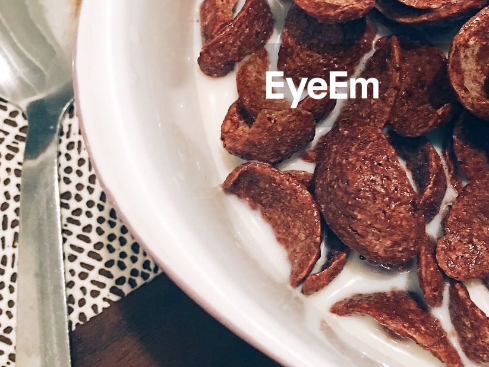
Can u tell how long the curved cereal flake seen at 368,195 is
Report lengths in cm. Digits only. 2.8
